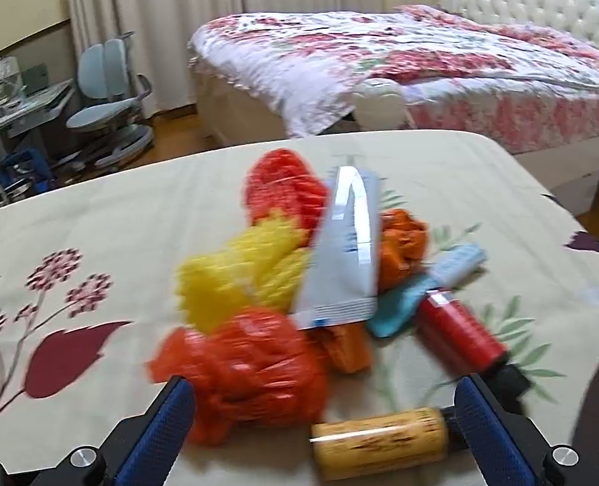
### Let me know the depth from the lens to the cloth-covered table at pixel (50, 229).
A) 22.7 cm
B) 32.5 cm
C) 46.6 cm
B

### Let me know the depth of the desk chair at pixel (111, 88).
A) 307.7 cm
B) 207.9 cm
B

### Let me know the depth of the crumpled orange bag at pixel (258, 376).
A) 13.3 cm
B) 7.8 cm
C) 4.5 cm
A

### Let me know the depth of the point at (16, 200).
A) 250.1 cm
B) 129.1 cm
B

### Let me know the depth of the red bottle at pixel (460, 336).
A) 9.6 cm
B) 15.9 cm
B

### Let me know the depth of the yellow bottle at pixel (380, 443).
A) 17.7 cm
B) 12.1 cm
B

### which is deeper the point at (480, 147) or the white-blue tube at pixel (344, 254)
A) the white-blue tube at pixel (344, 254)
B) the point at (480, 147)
B

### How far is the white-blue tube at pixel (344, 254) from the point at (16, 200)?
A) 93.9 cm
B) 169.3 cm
B

